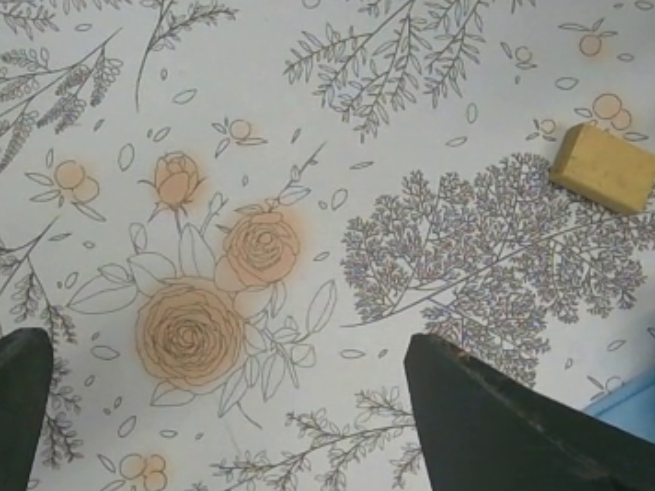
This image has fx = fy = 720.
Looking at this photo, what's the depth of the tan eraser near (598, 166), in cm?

25.8

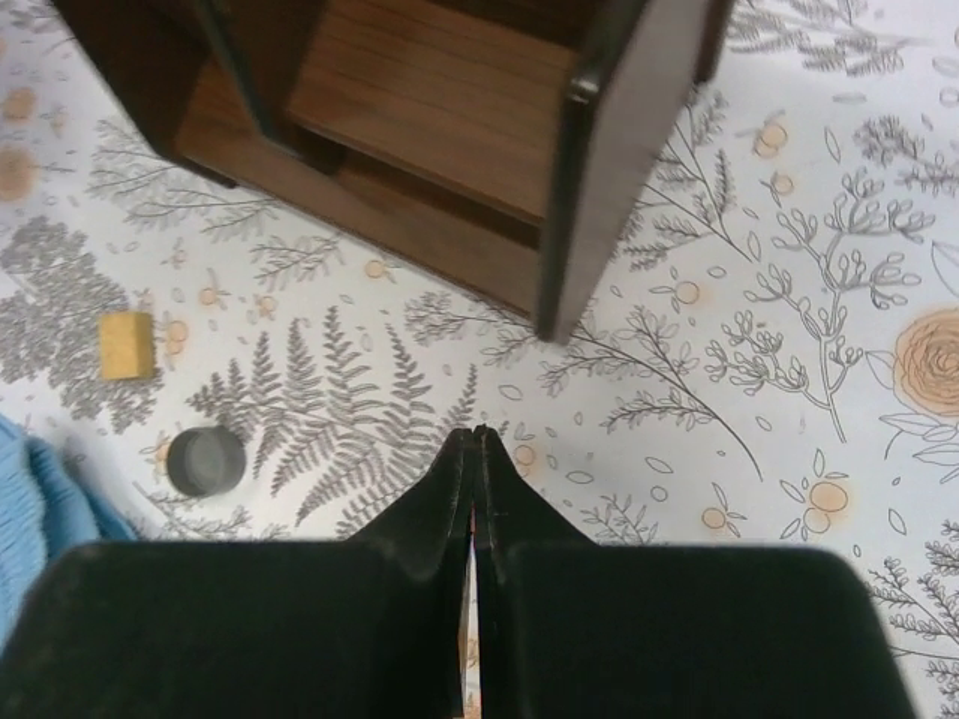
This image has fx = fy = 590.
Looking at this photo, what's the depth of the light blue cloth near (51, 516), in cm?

27.0

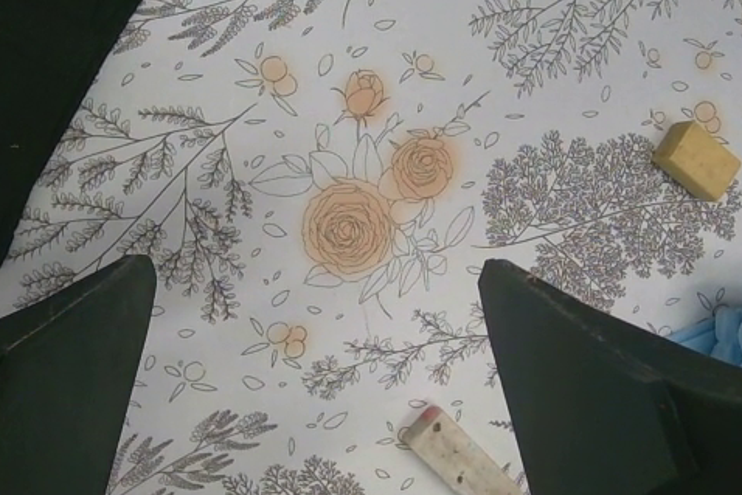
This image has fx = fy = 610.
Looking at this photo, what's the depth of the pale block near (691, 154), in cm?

26.8

